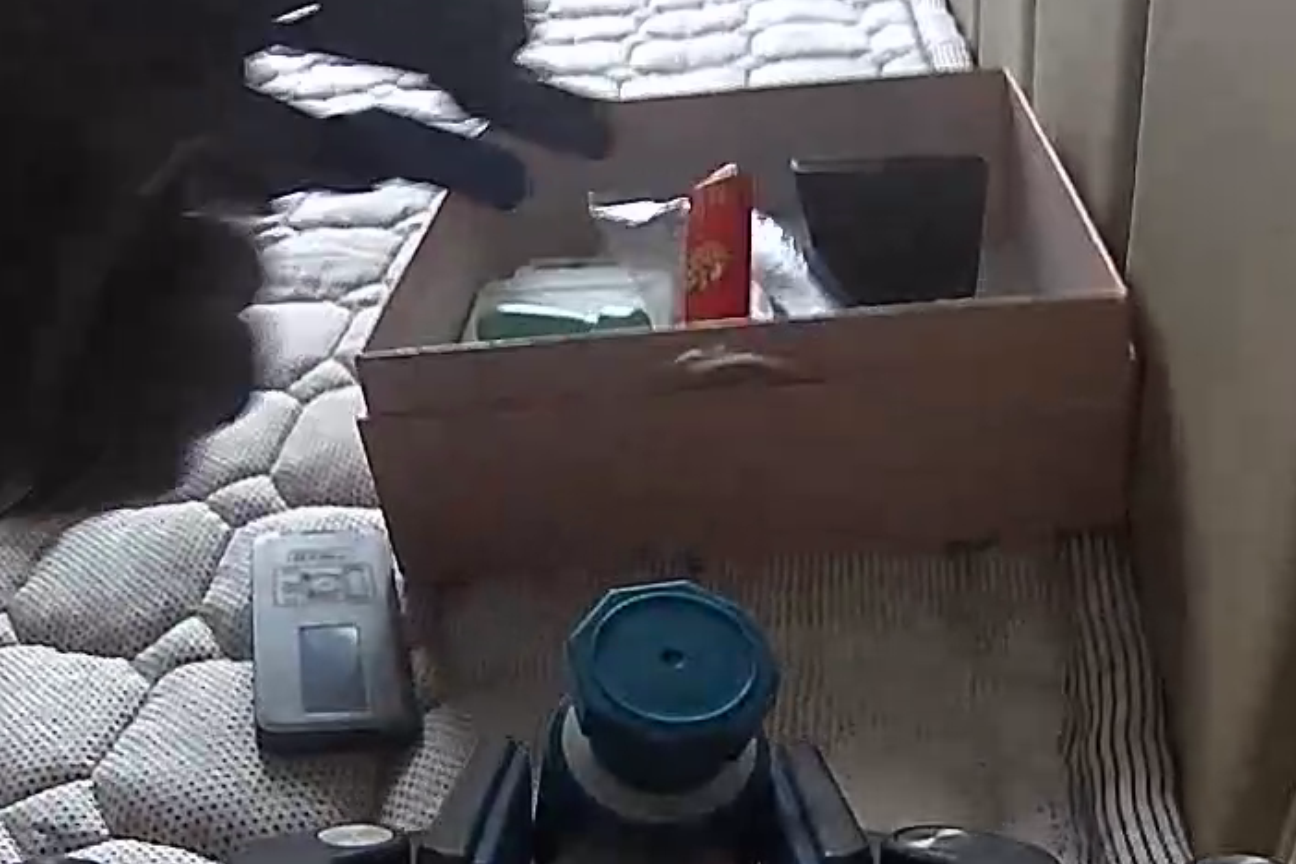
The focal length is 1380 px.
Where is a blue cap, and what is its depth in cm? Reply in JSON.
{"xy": [671, 682], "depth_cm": 11.9}
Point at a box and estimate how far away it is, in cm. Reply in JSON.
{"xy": [750, 423], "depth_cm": 34.8}
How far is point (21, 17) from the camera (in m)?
0.219
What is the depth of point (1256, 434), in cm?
23.6
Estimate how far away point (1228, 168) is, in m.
0.255
